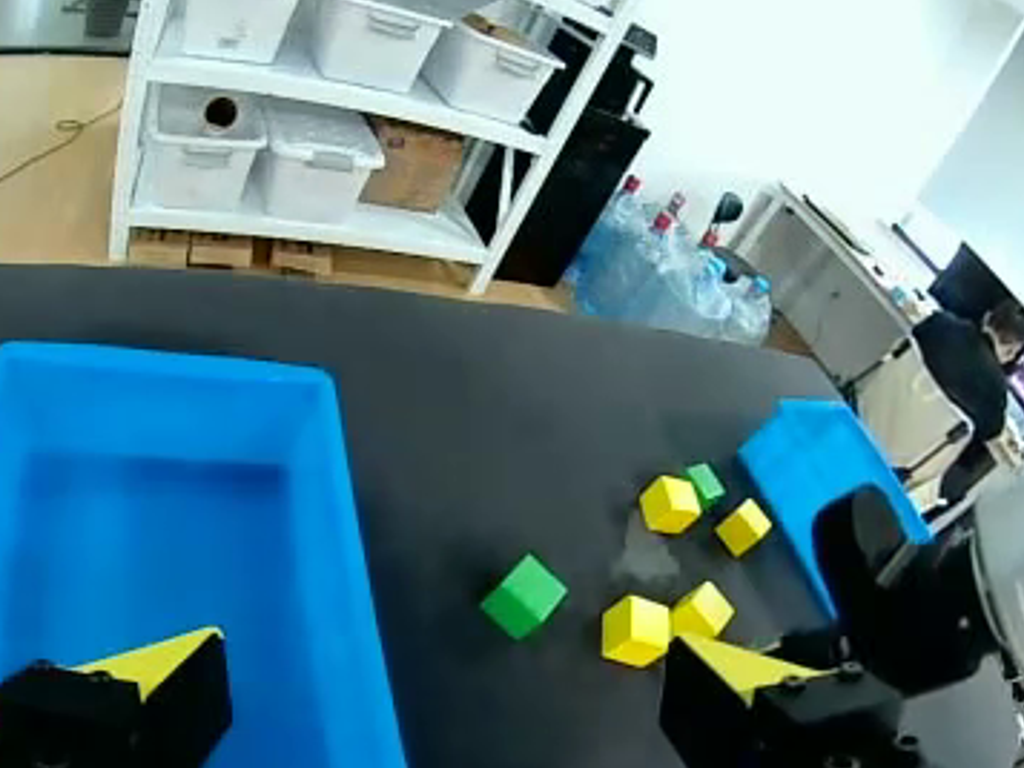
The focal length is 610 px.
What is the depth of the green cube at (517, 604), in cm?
33.0
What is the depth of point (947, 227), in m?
2.324
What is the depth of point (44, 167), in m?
1.445
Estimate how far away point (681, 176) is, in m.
2.222
